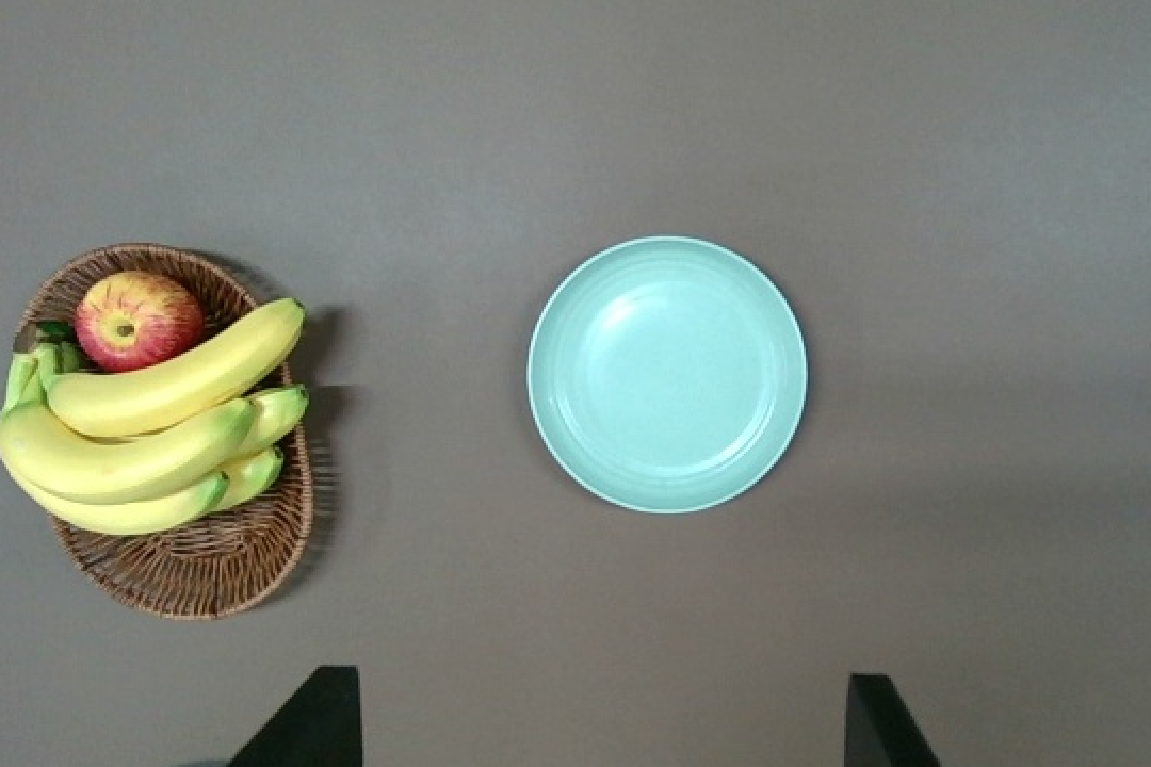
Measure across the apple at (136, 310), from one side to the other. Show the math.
Real span ≈ 6.5 cm
Edges: (126, 270), (150, 365)
Span in pixels = √((150 - 126)² + (365 - 270)²) = 98 px
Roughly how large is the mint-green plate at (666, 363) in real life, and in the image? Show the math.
Real span ≈ 19.8 cm
Edges: (529, 374), (806, 374)
Span in pixels = 806 - 529 = 277 px
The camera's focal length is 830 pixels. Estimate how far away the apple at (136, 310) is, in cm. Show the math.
Distance = focal length × real span / span in pixels = 830 × 6.5 / 98 = 55.1 cm
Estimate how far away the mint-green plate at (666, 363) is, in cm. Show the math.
Distance = focal length × real span / span in pixels = 830 × 19.8 / 277 = 59.3 cm
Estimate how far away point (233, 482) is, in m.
0.576
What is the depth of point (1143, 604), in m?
0.628
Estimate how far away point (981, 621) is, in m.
0.634
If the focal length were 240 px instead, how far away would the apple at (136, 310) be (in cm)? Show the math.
Distance = focal length × real span / span in pixels = 240 × 6.5 / 98 = 15.9 cm
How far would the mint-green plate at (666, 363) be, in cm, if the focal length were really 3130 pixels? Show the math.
Distance = focal length × real span / span in pixels = 3130 × 19.8 / 277 = 223.7 cm
